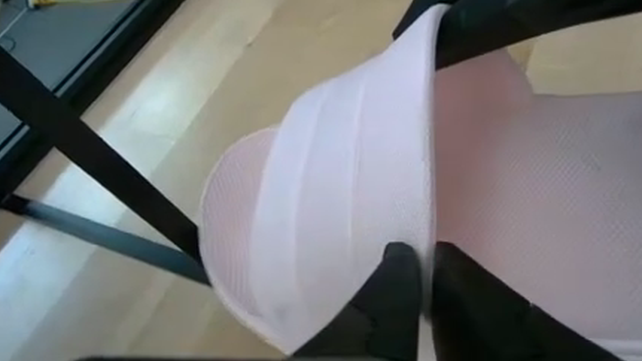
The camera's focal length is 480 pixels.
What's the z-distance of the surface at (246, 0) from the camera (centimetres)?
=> Approximately 37.8 cm.
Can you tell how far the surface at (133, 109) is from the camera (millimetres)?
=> Approximately 336 mm.
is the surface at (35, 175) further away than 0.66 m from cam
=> No.
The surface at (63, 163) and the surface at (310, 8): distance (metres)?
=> Approximately 0.193 m.
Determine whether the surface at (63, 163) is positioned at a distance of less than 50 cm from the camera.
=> Yes.
